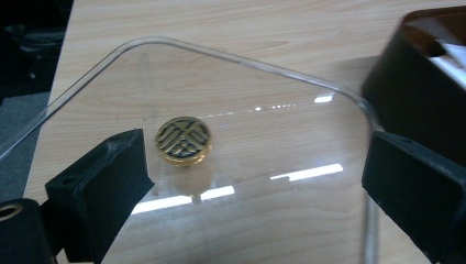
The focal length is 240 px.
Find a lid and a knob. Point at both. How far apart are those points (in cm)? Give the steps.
Lid: at (264, 83), depth ≈ 22.3 cm
Knob: at (182, 139), depth ≈ 14.2 cm
Gap in the image plane ≈ 7.7 cm
Depth gap = 22.3 − 14.2 = 8.1 cm
Total distance = √(gap in the image plane² + depth gap²) = √(7.7² + 8.1²) = 11.2 cm
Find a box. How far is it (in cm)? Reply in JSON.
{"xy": [418, 77], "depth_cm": 15.9}
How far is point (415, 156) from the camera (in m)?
0.07
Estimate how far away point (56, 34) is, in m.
1.22
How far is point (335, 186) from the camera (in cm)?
16.4
